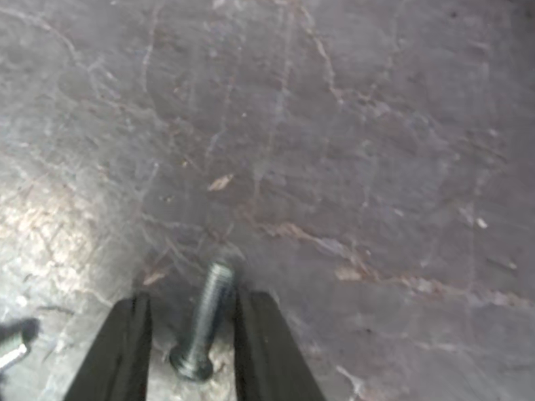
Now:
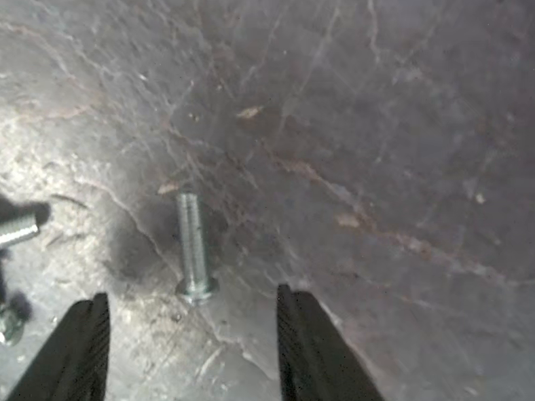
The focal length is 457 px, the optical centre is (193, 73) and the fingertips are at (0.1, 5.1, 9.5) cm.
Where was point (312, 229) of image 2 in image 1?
[312, 291]
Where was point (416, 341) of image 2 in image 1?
[450, 389]
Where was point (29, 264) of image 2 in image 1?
[27, 385]
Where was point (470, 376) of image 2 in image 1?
out of view
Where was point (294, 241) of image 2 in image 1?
[295, 307]
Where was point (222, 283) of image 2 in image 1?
[229, 366]
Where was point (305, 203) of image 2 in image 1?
[298, 265]
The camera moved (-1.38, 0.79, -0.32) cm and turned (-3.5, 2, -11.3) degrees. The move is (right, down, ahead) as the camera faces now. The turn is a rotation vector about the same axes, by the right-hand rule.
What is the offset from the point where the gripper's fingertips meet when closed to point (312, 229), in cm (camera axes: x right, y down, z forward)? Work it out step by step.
Match in image 1: (312, 291)
Lens distortion: small
With the camera's turn undone = (312, 291) rotated by (3.5, -2, 11.3) degrees = (252, 273)
Shift in x = 252 - 312 = -60 px
Pixels from centre = 252 - 193 = 59 px
Depth = (focal length · move right - pixels from centre · move ahead) / shift = (457 · (-1.38) - 59 · (-0.32)) / (-60) = (-630.66 - (-18.88)) / (-60) = -611.78 / (-60) = 10.2 cm
Right of the camera ≈ 2.7 cm
Down from the camera ≈ 3.2 cm
From the fingertips = (right, down, depth) - fingertips = (2.7, 3.2, 10.2) - (0.1, 5.1, 9.5) = (2.6, -1.9, 0.7) cm
Between the fingers? maybe
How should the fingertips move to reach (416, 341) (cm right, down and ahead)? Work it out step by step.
Match in image 1: (450, 389)
Lens distortion: small
With the camera's turn undone = (450, 389) rotated by (3.5, -2, 11.3) degrees = (360, 384)
Shift in x = 360 - 416 = -56 px
Pixels from centre = 360 - 193 = 167 px
Depth = (focal length · move right - pixels from centre · move ahead) / shift = (457 · (-1.38) - 167 · (-0.32)) / (-56) = (-630.66 - (-53.44)) / (-56) = -577.22 / (-56) = 10.3 cm
Right of the camera ≈ 5.0 cm
Down from the camera ≈ 5.6 cm
From the fingertips = (right, down, depth) - fingertips = (5.0, 5.6, 10.3) - (0.1, 5.1, 9.5) = (4.9, 0.5, 0.8) cm
Between the fingers? maybe
